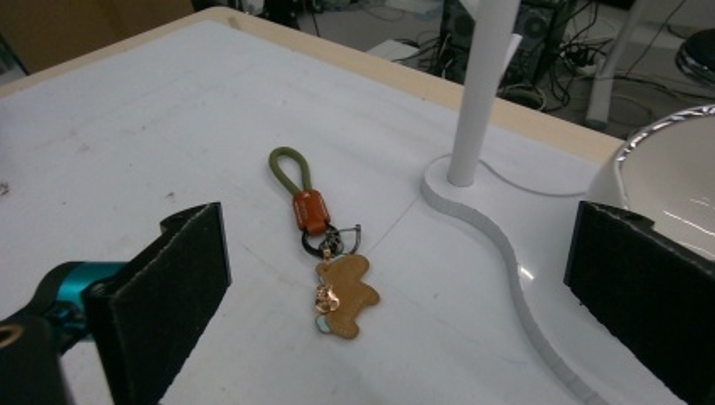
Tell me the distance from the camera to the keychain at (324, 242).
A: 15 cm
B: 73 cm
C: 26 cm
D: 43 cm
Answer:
C: 26 cm
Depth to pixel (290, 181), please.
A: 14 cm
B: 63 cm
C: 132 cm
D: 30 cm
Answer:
D: 30 cm
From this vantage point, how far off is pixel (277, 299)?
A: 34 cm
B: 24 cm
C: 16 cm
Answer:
B: 24 cm
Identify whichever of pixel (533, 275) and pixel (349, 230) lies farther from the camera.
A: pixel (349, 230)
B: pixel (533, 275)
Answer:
A: pixel (349, 230)
